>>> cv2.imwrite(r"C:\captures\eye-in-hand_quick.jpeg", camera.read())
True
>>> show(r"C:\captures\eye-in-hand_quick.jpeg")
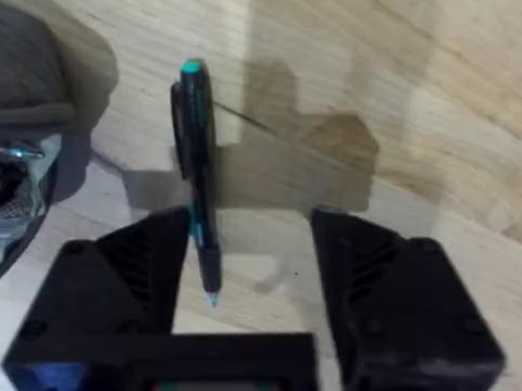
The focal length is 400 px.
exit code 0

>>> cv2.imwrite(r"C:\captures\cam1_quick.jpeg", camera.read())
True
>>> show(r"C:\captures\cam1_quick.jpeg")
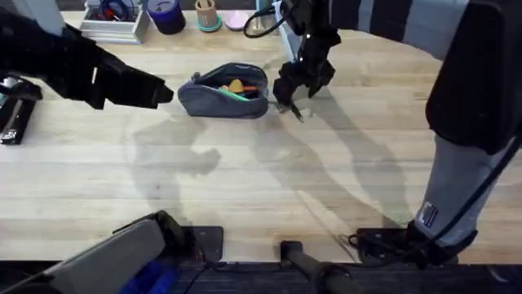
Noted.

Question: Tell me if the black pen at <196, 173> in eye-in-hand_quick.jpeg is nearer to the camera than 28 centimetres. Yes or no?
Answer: Yes

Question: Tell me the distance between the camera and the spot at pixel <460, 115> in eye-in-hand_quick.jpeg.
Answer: 17.6 centimetres

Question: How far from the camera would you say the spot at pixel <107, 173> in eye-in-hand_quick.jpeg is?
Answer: 19.6 centimetres

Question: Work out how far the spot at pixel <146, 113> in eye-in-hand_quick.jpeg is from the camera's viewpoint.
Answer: 17.7 centimetres

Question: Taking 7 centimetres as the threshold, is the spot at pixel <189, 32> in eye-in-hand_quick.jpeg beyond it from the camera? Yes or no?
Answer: Yes

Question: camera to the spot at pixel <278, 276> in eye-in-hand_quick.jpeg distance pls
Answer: 23.4 centimetres

